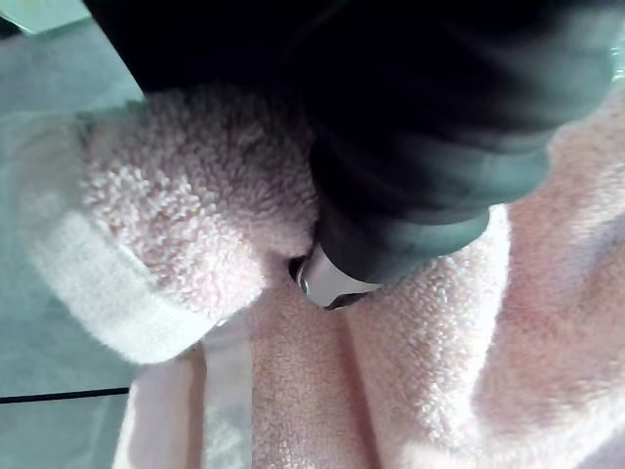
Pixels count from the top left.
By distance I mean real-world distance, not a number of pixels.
The point at <538, 175> and the point at <325, 134>: distance? Reply in plain English.
About 5.6 centimeters apart.
whats closer to the camera the point at <125, 98> or the point at <325, 134>
Reply in plain English.
The point at <325, 134> is closer.
How far back from the lens is the point at <483, 173>? Reply in plain English.
Maybe 6.9 centimeters.
Check: the point at <293, 168> nearer than 6 centimeters to camera?
no
Estimate depth: the point at <204, 181>. Reply in plain English.
That's 8.0 centimeters.
Tell me how far into the scene the point at <420, 218> sits, measured from the camera. Reply in plain English.
It's roughly 7.0 centimeters from the lens.
Tell me the distance from the camera to the point at <538, 175>. Reply in plain English.
The point at <538, 175> sits about 7.5 centimeters away.
